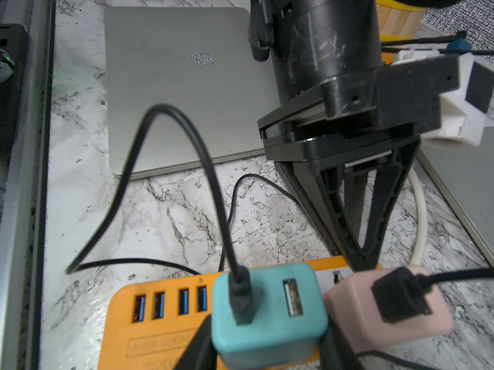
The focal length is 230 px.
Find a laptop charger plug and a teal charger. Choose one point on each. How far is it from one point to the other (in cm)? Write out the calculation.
Laptop charger plug: pixel (379, 306), depth ≈ 9.0 cm
Teal charger: pixel (285, 330), depth ≈ 7.5 cm
Difference across the image ≈ 3.8 cm
Depth difference = 9.0 - 7.5 = 1.5 cm
Distance = √(difference across the image² + depth difference²) = √(3.8² + 1.5²) = 4.1 cm
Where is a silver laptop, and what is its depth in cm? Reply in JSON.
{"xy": [178, 53], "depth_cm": 30.2}
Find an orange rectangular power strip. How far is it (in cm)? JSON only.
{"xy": [157, 312], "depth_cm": 11.4}
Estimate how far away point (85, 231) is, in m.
0.169
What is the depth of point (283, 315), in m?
0.078
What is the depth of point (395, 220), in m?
0.217
